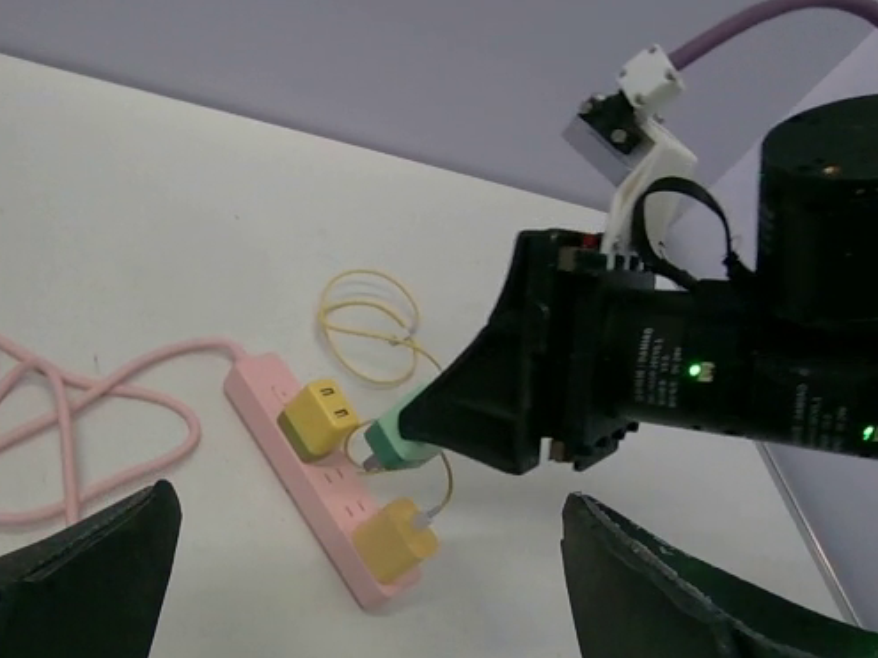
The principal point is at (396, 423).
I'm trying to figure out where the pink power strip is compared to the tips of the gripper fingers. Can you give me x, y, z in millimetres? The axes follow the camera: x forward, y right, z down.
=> (334, -40, 31)
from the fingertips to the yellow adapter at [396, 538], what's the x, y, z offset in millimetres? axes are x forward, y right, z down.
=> (295, 6, 56)
